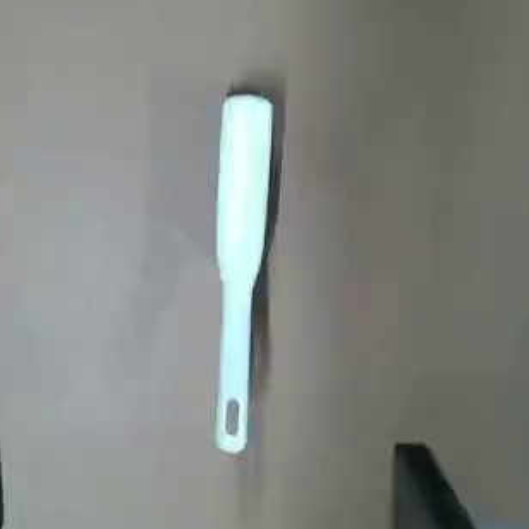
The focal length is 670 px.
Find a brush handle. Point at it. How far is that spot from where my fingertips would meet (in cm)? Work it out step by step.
Where the fingertips would meet: pixel (201, 454), depth ≈ 15.6 cm
Brush handle: pixel (231, 421), depth ≈ 52.4 cm
Forward = object depth − fingertip depth = 52.4 − 15.6 = 36.8 cm
Right of the fingertips ≈ 0.4 cm
Down from the fingertips ≈ 9.4 cm
Total distance = √(forward² + right² + down²) = √(36.8² + 0.4² + 9.4²) = 38.0 cm
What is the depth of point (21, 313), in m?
0.59
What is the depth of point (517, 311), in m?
0.59
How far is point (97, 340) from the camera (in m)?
0.59
